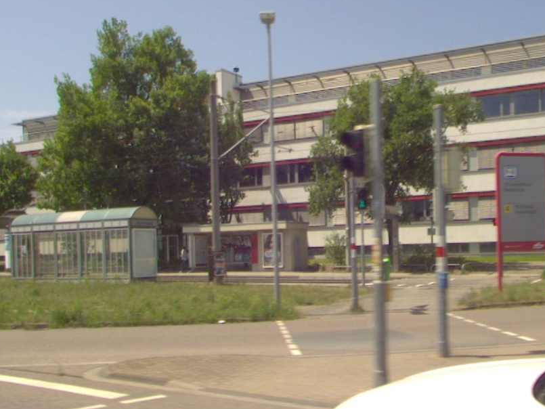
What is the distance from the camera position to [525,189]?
1794 cm

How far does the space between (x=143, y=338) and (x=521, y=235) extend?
10.6 m

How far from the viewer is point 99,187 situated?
1737 inches

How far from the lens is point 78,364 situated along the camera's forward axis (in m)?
9.84

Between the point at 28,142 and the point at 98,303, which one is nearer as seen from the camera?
the point at 98,303

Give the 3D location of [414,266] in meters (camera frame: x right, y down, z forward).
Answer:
(7.38, 3.09, 33.85)

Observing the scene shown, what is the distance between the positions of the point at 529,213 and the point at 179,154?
86.4 feet

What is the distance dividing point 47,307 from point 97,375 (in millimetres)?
10756

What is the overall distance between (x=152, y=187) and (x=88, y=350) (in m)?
34.5

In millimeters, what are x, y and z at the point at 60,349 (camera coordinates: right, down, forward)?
(-3632, 2414, 11640)

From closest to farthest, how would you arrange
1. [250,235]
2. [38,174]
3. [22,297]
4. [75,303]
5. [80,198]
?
[75,303] → [22,297] → [250,235] → [80,198] → [38,174]

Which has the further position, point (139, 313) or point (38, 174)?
point (38, 174)

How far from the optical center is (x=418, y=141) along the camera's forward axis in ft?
109

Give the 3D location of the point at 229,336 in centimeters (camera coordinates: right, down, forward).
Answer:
(-83, 247, 1294)

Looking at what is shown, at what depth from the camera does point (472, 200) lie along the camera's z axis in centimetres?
4336

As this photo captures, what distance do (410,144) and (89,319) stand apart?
2162 centimetres

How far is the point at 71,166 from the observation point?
49588 millimetres

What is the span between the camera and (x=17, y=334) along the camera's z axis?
1463cm

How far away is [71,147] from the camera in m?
42.3

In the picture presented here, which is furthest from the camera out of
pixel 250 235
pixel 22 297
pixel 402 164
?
pixel 250 235

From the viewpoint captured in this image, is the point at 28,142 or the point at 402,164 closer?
the point at 402,164

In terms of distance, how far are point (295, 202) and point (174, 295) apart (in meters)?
30.8

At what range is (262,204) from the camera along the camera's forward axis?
5208 centimetres
